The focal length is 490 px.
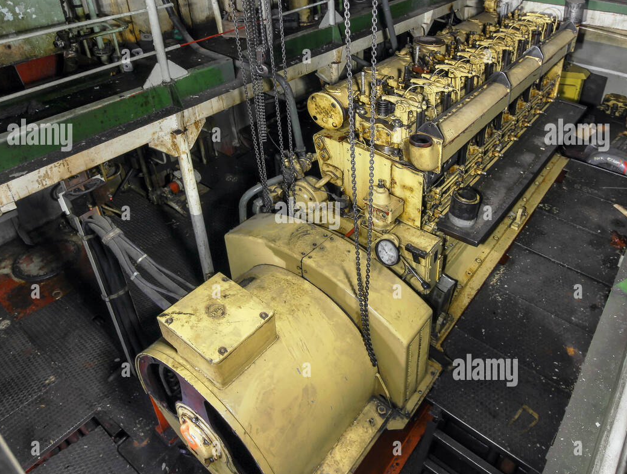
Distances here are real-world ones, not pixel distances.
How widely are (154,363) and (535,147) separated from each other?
4184mm

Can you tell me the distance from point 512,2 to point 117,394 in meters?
5.64

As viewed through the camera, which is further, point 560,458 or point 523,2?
point 523,2

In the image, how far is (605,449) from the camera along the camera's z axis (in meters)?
1.24

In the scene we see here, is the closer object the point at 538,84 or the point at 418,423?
the point at 418,423

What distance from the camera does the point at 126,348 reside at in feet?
12.6

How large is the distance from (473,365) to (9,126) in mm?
3794

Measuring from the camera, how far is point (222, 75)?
4144 mm

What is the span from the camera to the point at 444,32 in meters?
5.21

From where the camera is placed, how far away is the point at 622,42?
19.7 feet

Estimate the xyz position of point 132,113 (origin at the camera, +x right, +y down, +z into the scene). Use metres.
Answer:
(-1.35, -0.92, 3.66)

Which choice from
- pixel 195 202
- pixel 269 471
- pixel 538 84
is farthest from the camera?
pixel 538 84

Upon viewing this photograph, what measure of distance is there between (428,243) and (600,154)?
11.1ft

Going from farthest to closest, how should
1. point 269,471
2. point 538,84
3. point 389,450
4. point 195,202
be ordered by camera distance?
point 538,84, point 195,202, point 389,450, point 269,471

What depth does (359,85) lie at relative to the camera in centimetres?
397

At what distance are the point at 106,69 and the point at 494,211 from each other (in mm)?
3524

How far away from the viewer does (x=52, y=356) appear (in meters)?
4.45

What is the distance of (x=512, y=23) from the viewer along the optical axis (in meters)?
5.09

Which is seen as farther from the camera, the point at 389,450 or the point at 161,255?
the point at 161,255

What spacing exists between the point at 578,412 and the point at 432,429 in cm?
201

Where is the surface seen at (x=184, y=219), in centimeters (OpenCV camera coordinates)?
(-161, -21, 614)

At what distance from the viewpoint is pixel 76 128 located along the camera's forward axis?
11.2 ft

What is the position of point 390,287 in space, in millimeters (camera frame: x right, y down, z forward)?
(488, 324, 3144)
